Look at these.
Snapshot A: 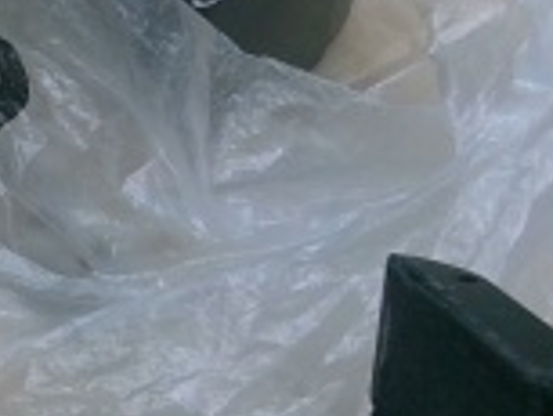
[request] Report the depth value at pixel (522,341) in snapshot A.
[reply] 3.2 in
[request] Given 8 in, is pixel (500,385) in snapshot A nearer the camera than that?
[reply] yes
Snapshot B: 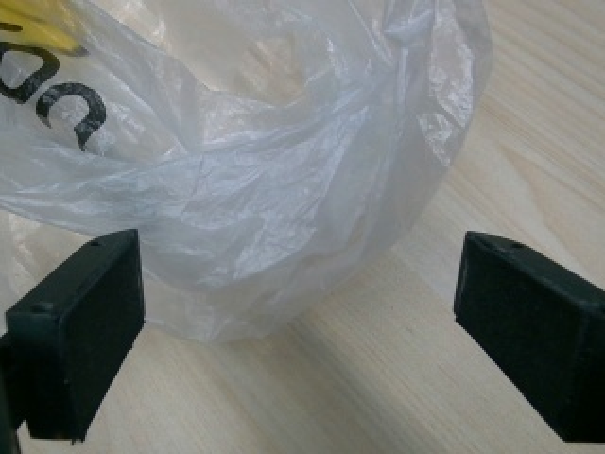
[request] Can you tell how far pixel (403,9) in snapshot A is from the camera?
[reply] 7.9 in
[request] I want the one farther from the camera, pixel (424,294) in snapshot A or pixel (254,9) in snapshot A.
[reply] pixel (254,9) in snapshot A
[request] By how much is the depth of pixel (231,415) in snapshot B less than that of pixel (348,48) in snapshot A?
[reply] 1.9 in
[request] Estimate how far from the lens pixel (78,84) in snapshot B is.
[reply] 4.6 in
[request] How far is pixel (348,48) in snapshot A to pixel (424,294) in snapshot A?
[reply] 4.5 in
